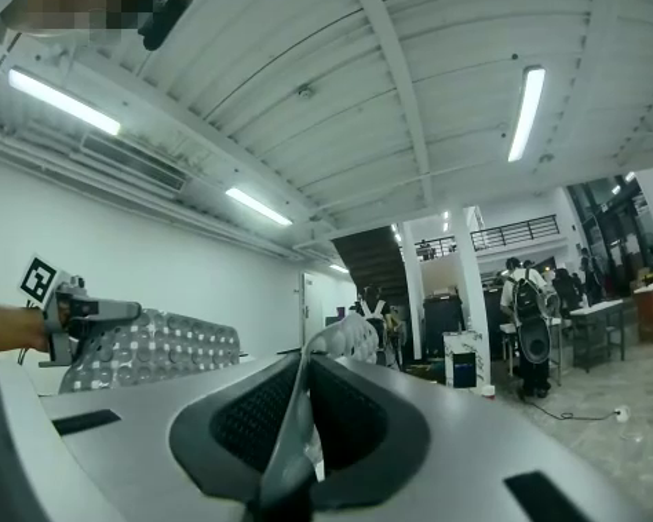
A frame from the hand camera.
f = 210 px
Measured in 3D, the distance from the spot at pixel <161, 179> to the spot at pixel <324, 232> is 2.93 m.
The spot at pixel <182, 130> lies at roughly 1.39 m from the camera.
The direct distance between the spot at pixel <469, 126> and the spot at pixel <470, 102> works out to 0.32 m.
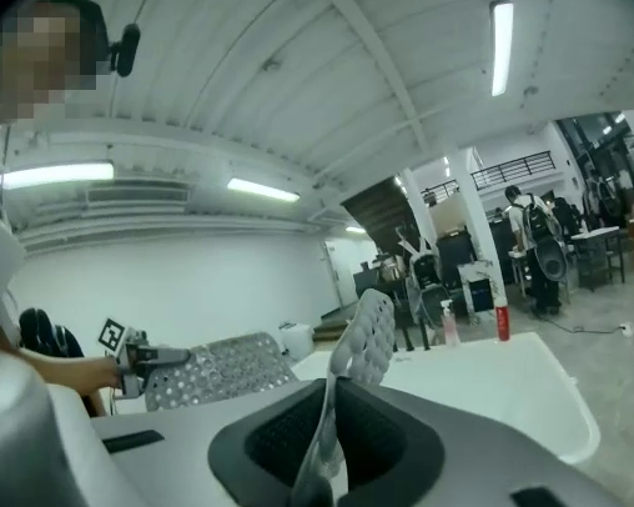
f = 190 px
Measured in 3D, the distance from the spot at pixel <372, 277> to the spot at pixel <466, 280> is 1.68 m.
The spot at pixel <272, 269> lies at roughly 3.93 m from the camera.
The direct distance between the spot at pixel <272, 269> and the spot at pixel <491, 285> works out to 3.79 m.
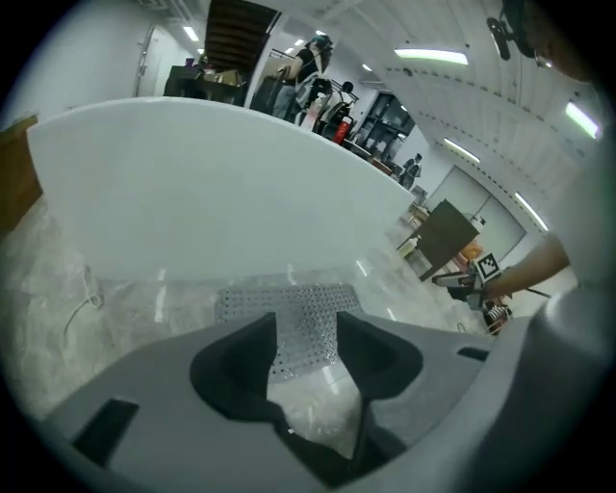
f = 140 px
Measured in 3D, the distance from the spot at pixel <420, 323> to the spot at pixel <346, 222> is 0.98 m.
The spot at pixel <298, 190> lies at roughly 0.43 m from the camera.
The direct distance between the spot at pixel <298, 190> and the spot at pixel <268, 309> works out to 0.47 m.
